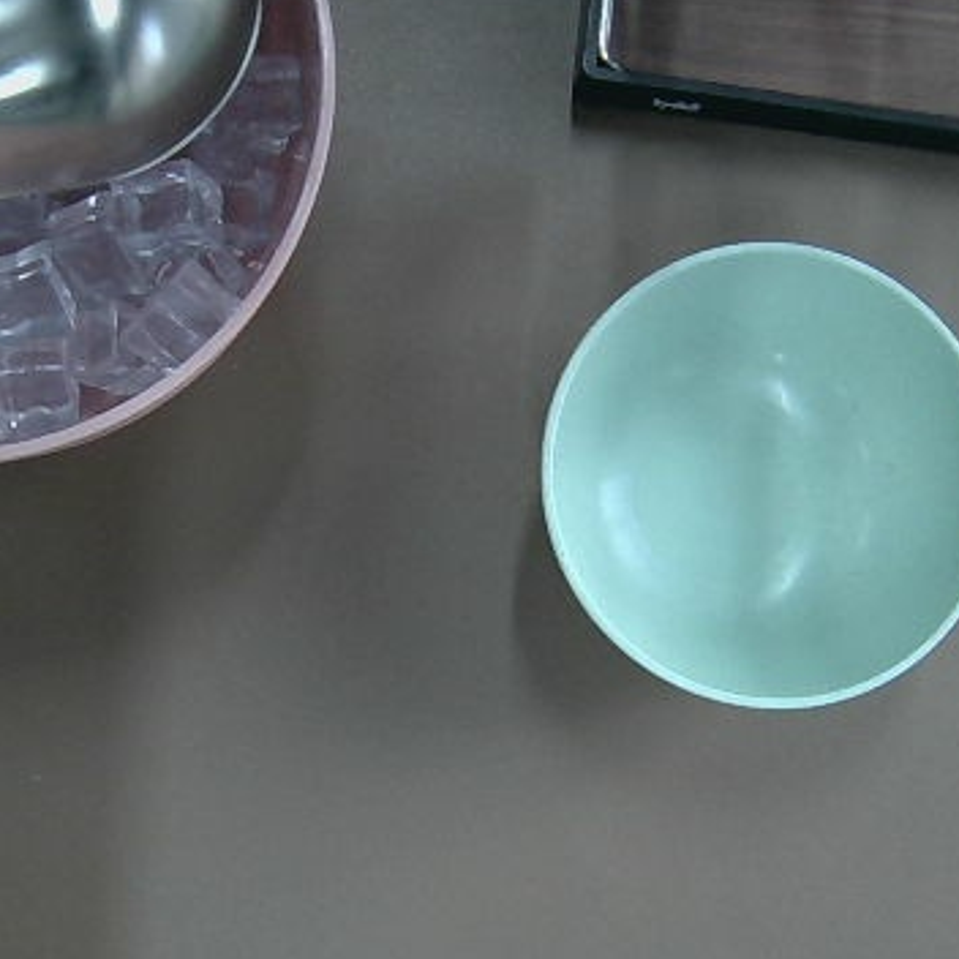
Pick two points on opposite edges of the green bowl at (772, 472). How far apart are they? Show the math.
Physical span ≈ 13.4 cm
Edges: (772, 243), (772, 709)
Span in the image = 709 - 243 = 466 px
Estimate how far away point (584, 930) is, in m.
0.405
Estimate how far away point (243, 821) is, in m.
0.399
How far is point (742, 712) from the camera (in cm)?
41.2
